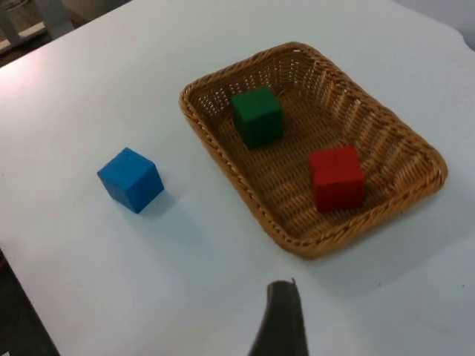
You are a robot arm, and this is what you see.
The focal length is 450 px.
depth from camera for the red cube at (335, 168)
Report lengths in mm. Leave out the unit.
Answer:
471
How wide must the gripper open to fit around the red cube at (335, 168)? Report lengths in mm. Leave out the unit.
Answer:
52
